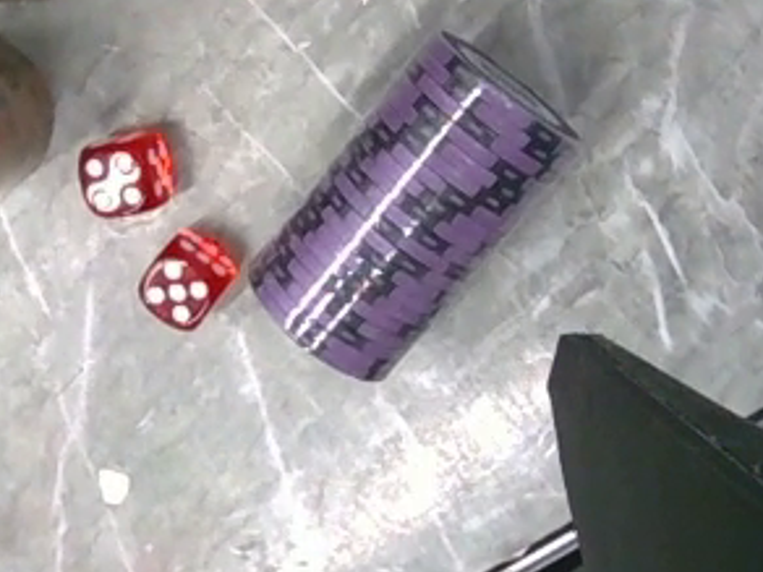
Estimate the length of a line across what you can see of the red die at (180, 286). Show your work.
Physical size ≈ 2.2 cm
Edges: (158, 314), (216, 244)
Size in pixels = √((216 − 158)² + (314 − 244)²) = 91 px
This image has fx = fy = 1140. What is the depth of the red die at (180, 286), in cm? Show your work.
Distance = focal length × physical size ÷ size in pixels = 1140 × 2.2 ÷ 91 = 27.6 cm
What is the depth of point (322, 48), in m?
0.264
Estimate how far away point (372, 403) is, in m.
0.282
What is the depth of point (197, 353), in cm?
29.0
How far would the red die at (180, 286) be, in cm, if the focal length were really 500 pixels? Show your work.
Distance = focal length × physical size ÷ size in pixels = 500 × 2.2 ÷ 91 = 12.1 cm
